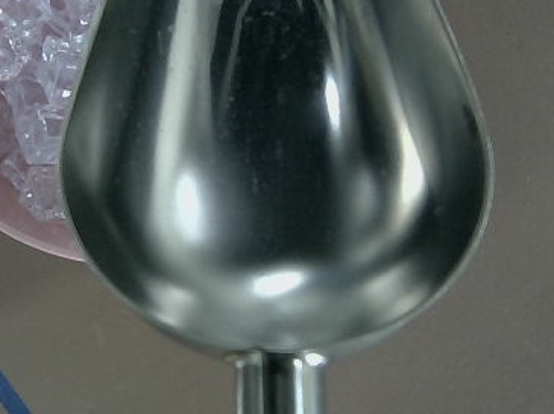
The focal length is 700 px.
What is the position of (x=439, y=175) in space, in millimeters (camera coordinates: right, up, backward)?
(29, 6, -128)

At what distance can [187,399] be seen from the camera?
1.228ft

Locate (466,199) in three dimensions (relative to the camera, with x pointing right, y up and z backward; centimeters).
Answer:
(3.4, 0.1, -12.9)

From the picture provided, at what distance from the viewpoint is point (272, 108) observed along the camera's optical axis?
0.410ft

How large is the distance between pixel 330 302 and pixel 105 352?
0.276 metres

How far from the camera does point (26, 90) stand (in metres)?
0.307

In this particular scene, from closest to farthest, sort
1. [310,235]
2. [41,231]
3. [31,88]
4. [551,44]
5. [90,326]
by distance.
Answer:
[310,235] < [41,231] < [31,88] < [90,326] < [551,44]

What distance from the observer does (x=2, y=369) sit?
367 mm

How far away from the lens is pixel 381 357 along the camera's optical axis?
15.06 inches

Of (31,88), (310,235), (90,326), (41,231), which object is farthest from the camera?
(90,326)

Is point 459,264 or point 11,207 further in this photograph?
point 11,207

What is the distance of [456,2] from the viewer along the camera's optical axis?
1.286 feet

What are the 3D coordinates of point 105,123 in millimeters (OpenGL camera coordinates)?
(-31, 15, -124)

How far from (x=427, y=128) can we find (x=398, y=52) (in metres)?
0.014

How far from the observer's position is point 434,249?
127mm

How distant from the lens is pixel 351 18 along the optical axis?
126 mm

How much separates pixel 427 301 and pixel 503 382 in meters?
0.286

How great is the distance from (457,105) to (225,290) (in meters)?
0.053

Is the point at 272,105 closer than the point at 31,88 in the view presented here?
Yes

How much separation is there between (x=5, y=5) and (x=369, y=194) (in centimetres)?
24.5

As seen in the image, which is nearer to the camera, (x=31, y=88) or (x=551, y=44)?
(x=31, y=88)

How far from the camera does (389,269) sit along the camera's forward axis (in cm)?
12.5

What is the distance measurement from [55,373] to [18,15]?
0.613 feet
